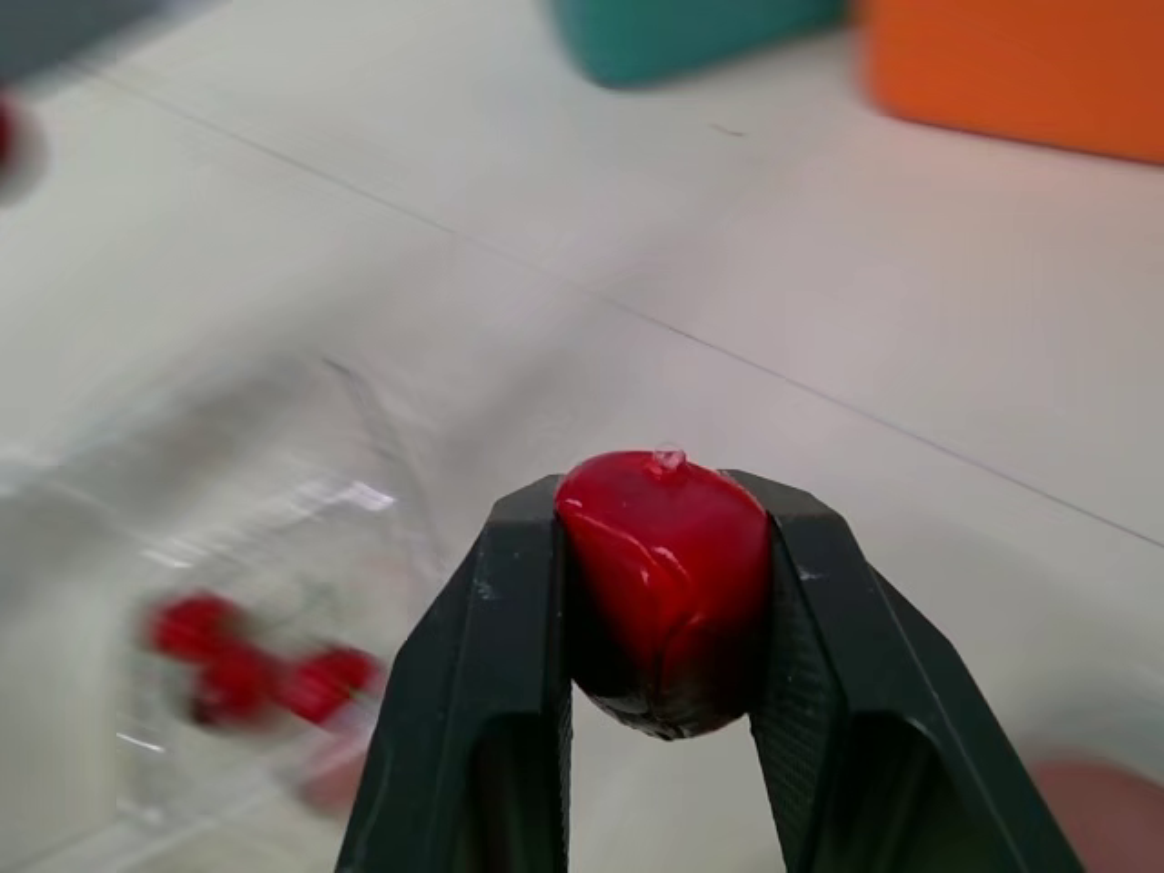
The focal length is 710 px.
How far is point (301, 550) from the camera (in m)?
0.298
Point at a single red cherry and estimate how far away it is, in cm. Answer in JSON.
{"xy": [664, 590], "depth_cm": 6.7}
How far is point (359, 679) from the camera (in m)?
0.241
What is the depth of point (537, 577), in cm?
6.5
